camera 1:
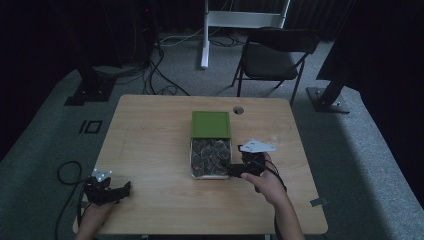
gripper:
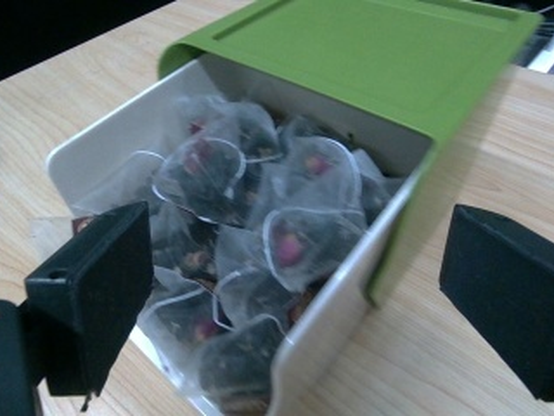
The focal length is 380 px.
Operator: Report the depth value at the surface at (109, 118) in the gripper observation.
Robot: approximately 17.4 centimeters
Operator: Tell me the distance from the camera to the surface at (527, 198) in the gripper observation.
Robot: approximately 28.1 centimeters
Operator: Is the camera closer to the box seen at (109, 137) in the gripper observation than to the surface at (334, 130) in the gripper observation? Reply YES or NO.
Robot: YES
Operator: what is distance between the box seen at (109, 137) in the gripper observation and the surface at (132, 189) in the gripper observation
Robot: approximately 2.7 centimeters
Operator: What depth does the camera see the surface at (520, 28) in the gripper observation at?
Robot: approximately 18.4 centimeters
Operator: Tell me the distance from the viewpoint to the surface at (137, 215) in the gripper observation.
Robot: approximately 8.3 centimeters
